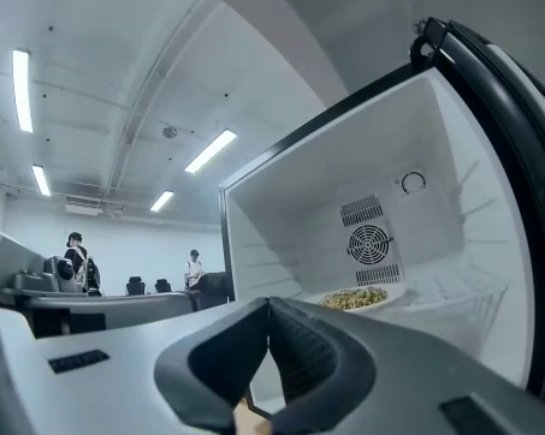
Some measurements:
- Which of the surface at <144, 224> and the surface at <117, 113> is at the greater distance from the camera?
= surface at <144, 224>
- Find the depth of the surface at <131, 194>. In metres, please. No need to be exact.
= 4.0
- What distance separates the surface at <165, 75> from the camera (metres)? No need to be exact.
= 1.7
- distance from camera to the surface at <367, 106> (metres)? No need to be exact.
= 0.2
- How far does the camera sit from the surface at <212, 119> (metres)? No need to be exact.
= 2.7
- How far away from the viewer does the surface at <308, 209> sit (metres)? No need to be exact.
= 0.4
